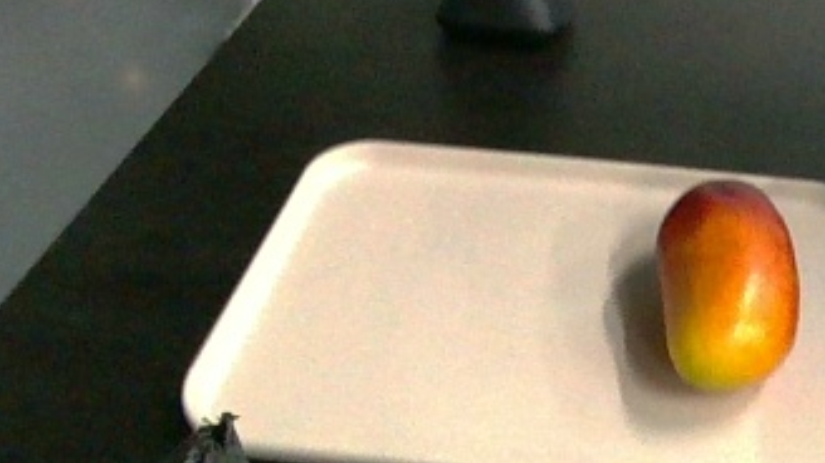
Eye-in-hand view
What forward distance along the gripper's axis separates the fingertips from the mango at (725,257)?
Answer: Approx. 27.5 cm.
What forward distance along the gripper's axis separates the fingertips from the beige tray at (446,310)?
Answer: Approx. 30.3 cm.
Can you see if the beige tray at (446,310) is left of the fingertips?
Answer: Yes.
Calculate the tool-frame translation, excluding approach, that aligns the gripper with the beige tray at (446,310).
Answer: Left by 5.7 cm, down by 21.0 cm.
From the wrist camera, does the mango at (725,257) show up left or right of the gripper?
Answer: Right.
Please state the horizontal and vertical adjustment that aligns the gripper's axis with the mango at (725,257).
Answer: Right by 6.3 cm, down by 16.2 cm.
